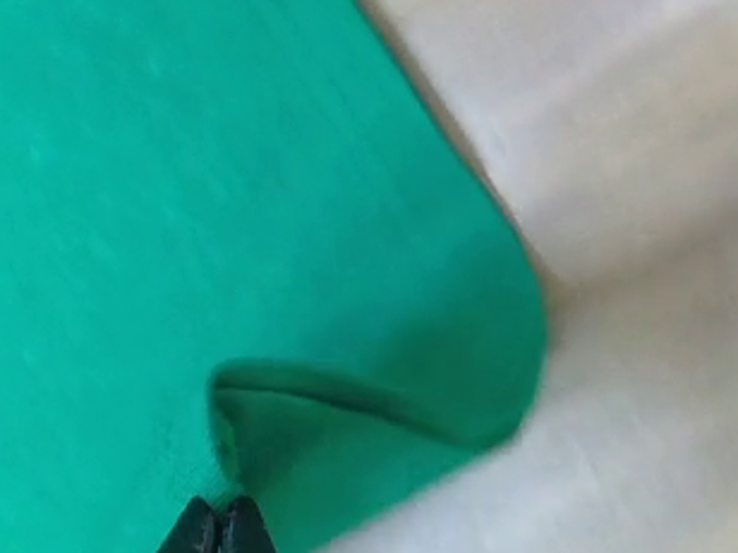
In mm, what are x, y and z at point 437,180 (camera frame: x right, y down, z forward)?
(13, -19, 196)

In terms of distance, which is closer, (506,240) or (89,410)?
(506,240)

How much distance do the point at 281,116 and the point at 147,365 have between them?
72 millimetres

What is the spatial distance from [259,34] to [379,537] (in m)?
0.117

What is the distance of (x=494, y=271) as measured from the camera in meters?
0.196

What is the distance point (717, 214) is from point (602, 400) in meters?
0.042

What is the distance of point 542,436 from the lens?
20.2 centimetres

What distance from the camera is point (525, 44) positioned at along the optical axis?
186 mm

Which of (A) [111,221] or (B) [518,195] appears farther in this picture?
(A) [111,221]

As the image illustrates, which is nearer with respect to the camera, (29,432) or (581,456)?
(581,456)

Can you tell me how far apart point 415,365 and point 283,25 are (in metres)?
0.076

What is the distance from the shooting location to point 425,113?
0.638 feet

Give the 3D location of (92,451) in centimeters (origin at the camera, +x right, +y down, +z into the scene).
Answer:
(-7.5, 4.7, 24.5)

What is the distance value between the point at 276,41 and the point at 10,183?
82mm

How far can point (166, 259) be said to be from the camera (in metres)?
0.223

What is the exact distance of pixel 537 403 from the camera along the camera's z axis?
201 millimetres

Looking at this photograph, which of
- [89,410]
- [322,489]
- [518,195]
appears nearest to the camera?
[518,195]

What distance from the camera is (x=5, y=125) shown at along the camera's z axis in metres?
0.230

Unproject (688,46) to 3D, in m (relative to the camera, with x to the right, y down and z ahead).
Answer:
(0.055, -0.039, 0.177)

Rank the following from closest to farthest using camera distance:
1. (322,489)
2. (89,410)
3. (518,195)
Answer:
(518,195) → (322,489) → (89,410)

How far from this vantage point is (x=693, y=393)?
190 mm

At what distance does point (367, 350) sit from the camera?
0.209 m

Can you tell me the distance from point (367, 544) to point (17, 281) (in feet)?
0.371
